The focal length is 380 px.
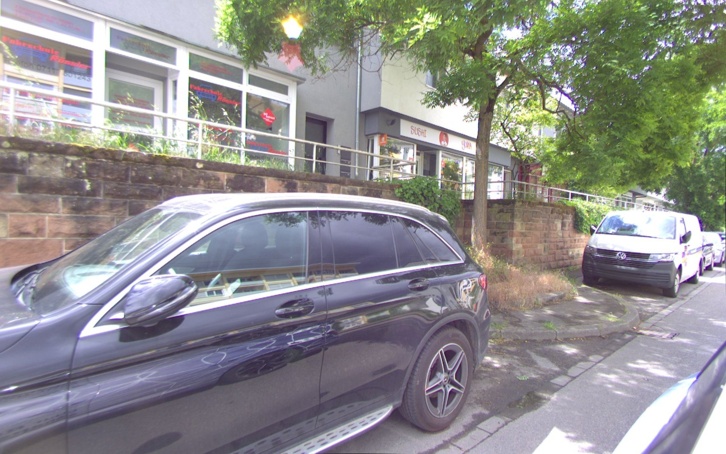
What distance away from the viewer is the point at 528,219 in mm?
9359

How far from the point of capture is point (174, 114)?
410cm

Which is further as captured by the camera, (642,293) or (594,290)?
(642,293)

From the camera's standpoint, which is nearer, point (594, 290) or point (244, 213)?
point (244, 213)

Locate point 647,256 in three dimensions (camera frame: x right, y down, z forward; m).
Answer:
(6.44, 0.73, 8.35)

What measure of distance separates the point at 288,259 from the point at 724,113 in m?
29.8

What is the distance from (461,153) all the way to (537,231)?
5.70 m

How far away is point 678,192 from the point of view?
28668mm

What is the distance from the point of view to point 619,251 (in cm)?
876

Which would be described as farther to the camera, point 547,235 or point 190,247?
point 547,235

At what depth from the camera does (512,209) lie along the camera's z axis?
901cm

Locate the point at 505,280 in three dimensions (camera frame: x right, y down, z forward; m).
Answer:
(2.64, 1.00, 6.71)

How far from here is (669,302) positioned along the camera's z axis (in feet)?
25.0

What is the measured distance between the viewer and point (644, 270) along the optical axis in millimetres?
8324

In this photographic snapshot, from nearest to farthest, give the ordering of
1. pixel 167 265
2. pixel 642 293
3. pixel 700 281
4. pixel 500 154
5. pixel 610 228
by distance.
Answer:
pixel 167 265 → pixel 642 293 → pixel 610 228 → pixel 700 281 → pixel 500 154

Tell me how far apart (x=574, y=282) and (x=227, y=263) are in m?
8.55

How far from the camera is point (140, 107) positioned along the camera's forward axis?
3.83 metres

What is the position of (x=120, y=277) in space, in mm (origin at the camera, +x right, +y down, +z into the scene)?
(-1780, 396, 2809)

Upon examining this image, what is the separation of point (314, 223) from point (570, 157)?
178 inches

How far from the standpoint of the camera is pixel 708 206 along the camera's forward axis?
27096 millimetres

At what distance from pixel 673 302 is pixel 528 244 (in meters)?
2.96

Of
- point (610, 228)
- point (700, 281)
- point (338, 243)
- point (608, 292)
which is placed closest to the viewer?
point (338, 243)

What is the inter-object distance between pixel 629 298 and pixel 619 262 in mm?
1831
